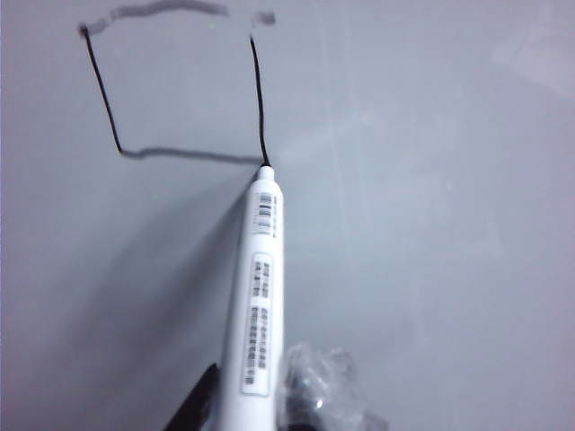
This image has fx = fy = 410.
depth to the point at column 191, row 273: 0.201m
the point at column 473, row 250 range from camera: 0.179m
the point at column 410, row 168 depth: 0.165m
